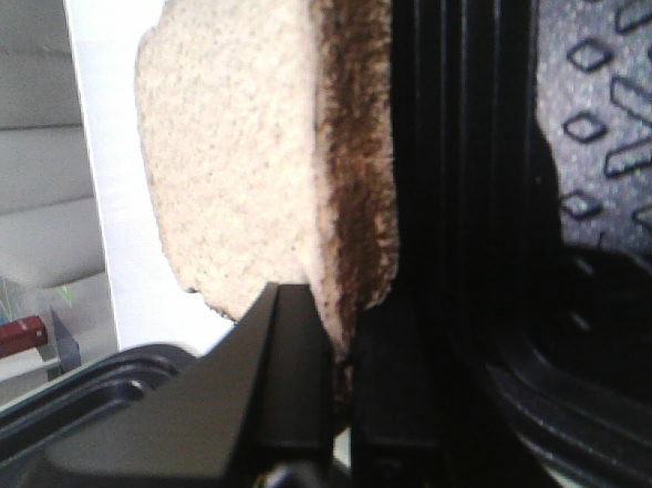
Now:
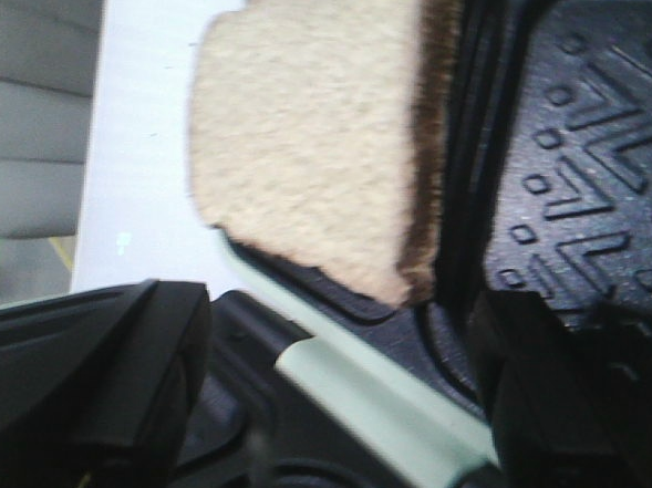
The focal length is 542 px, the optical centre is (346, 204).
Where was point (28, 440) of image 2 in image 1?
on the gripper
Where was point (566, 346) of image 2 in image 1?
on the gripper
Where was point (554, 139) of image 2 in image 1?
[595, 57]
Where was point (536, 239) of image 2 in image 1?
[599, 209]
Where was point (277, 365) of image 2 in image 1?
hidden
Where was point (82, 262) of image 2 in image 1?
[117, 300]
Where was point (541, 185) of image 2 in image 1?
[593, 126]
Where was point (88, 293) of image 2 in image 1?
[74, 372]
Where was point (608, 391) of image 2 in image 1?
on the gripper
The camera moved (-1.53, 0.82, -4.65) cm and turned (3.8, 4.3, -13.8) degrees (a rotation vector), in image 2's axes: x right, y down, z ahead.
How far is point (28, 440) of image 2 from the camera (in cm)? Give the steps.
Same point in image 1: it moves with the camera, so can't triangulate
Depth ≈ 6.4 cm
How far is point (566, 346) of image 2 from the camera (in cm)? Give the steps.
Same point in image 1: it moves with the camera, so can't triangulate
Depth ≈ 9.1 cm
